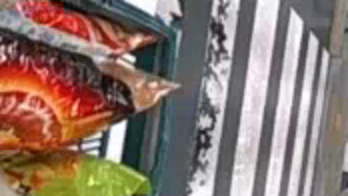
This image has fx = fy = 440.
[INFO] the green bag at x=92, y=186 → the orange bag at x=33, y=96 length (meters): 0.09
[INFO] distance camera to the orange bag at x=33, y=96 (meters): 0.29
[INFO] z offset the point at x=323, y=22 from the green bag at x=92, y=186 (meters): 5.10
